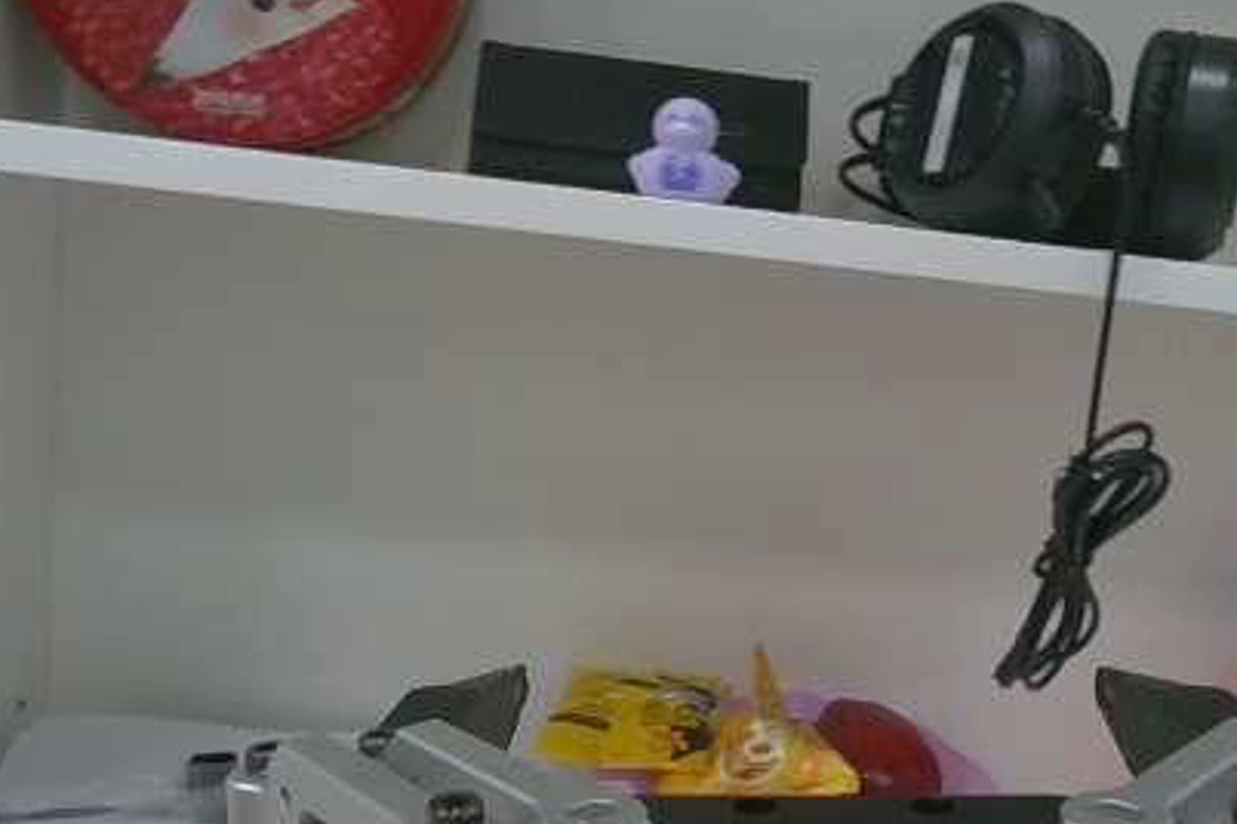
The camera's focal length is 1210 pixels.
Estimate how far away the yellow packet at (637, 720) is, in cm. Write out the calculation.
Physical size ~ 8.6 cm
Edge pixels: (553, 716), (716, 724)
Apparent size = sqrt((716 - 553)**2 + (724 - 716)**2) = 163 px
Distance = focal length * physical size / apparent size = 1210 * 8.6 / 163 = 63.8 cm
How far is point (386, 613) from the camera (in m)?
0.715
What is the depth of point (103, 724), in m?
0.668
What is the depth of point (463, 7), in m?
0.605
